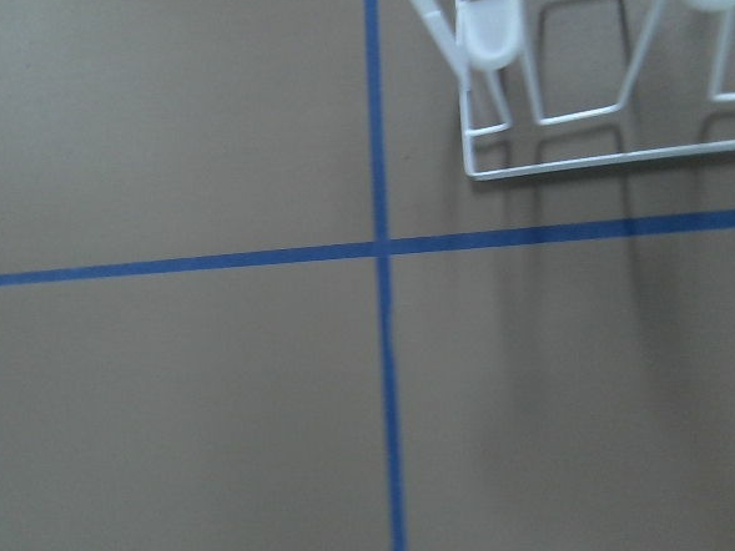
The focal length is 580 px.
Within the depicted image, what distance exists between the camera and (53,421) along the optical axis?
473 millimetres

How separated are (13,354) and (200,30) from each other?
316 millimetres

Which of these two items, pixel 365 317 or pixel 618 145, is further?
pixel 365 317

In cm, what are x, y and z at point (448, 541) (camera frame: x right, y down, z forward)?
(4.8, 15.9, 34.7)

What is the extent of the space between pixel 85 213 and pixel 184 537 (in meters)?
0.265

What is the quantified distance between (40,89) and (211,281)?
248 mm

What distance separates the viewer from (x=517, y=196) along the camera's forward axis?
0.339 meters

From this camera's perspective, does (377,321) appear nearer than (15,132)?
Yes

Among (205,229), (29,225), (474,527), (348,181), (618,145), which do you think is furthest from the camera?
(29,225)

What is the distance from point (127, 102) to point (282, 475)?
1.021ft

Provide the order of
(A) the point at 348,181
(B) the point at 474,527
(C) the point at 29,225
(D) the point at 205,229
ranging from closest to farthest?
1. (B) the point at 474,527
2. (A) the point at 348,181
3. (D) the point at 205,229
4. (C) the point at 29,225

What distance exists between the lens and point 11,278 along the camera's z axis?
1.636ft

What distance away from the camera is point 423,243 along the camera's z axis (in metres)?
0.360

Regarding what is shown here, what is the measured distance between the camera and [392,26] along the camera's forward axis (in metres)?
0.374

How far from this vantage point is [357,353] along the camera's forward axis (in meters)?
0.374

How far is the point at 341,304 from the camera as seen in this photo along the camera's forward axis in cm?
38.0

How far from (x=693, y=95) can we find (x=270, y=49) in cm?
27.1

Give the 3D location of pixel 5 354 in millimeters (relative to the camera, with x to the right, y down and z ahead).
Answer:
(-314, 69, 498)

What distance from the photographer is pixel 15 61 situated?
1.664 ft

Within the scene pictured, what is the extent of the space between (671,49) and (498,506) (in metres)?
0.273

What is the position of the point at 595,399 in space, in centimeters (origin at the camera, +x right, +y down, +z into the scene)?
(12.6, 6.9, 32.0)

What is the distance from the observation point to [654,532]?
0.306 metres

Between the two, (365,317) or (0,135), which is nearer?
(365,317)
